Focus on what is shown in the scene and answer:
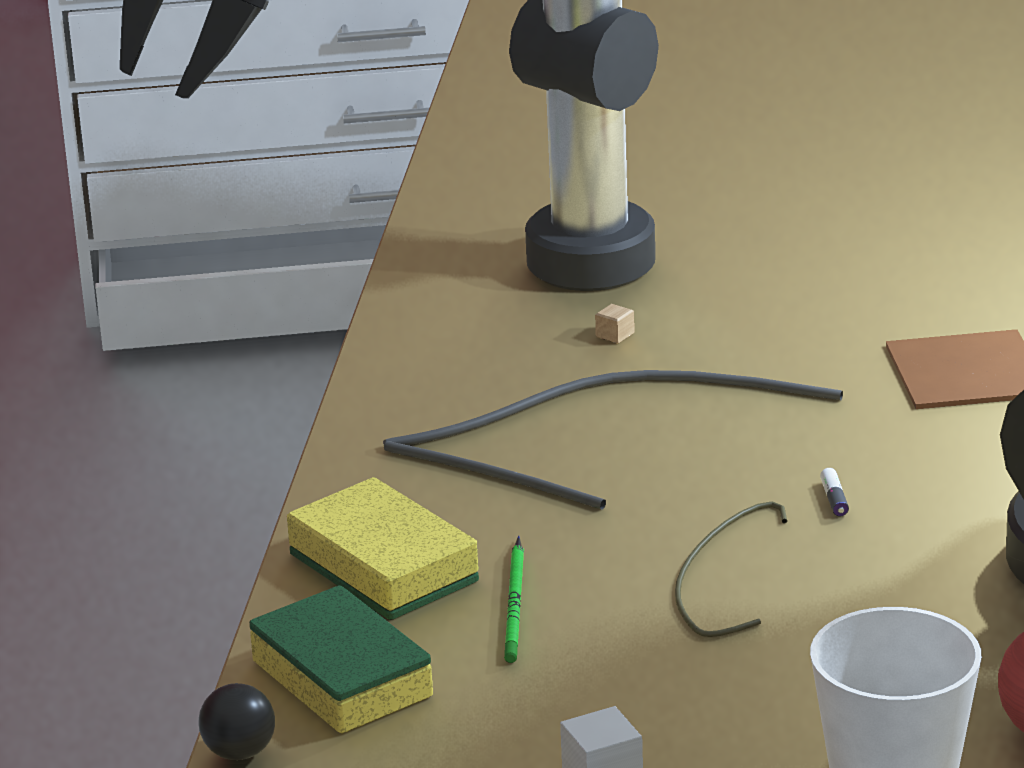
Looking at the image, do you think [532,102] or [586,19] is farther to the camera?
[532,102]

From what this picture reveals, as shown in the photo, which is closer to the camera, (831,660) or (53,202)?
(831,660)

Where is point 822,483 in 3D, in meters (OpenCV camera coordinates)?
(0.197, 0.063, 2.016)

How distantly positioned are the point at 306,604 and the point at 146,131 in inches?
76.38

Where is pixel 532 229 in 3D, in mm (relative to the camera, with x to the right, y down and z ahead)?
(15, -111, 2294)

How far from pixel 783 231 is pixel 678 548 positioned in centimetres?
45.7

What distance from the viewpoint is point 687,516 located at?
199.6 centimetres

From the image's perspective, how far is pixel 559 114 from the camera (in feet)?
7.35

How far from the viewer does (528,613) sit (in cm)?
190.4

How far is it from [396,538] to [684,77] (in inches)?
31.57

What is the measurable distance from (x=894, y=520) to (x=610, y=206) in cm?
39.7

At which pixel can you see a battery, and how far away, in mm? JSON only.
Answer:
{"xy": [834, 492], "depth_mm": 1994}

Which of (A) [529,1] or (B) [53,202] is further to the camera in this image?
(B) [53,202]

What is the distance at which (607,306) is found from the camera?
2.21m

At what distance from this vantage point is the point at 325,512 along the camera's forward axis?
77.18 inches

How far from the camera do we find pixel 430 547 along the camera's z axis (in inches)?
75.52

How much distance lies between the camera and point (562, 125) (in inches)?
88.33

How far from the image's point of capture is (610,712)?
1748mm
